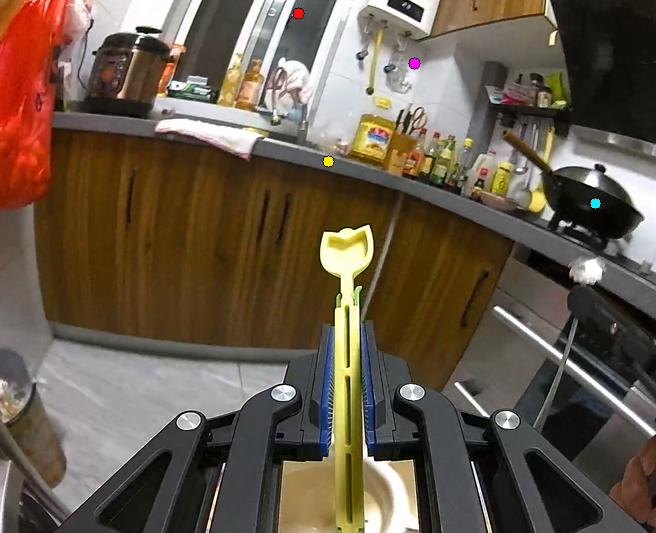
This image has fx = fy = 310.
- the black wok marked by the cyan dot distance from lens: 550 mm
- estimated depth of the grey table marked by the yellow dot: 865 mm
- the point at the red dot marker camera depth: 1222 mm
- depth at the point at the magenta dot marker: 1319 mm
